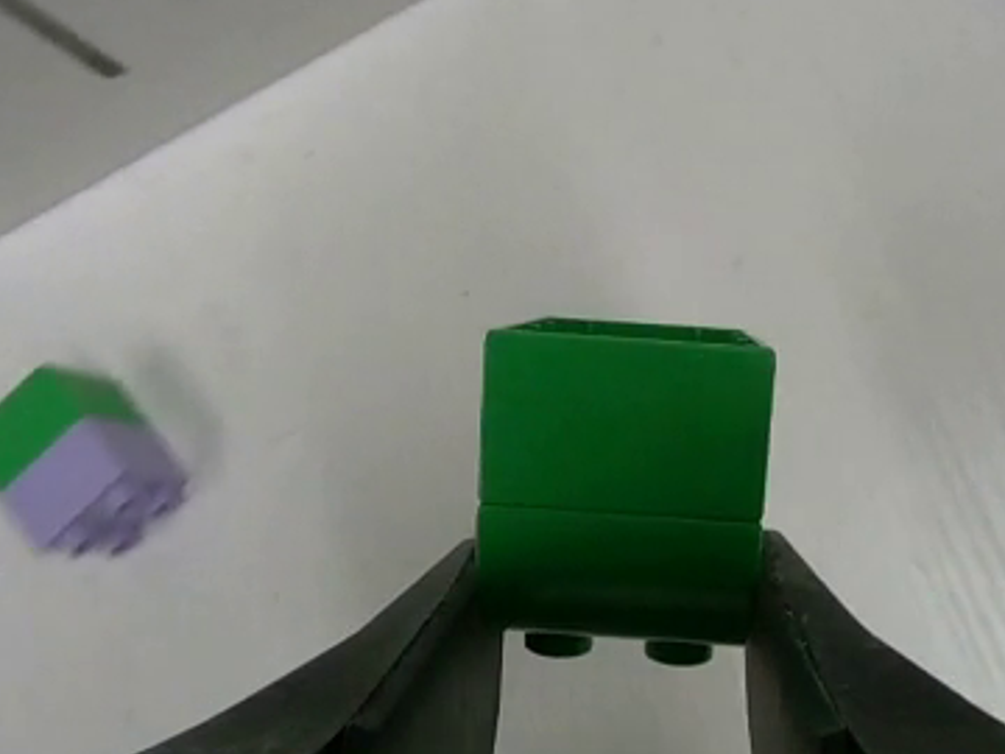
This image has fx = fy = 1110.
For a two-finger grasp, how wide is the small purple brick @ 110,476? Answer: around 1.6 inches
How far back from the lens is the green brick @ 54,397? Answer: around 11.2 inches
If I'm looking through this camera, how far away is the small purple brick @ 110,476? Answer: around 11.0 inches
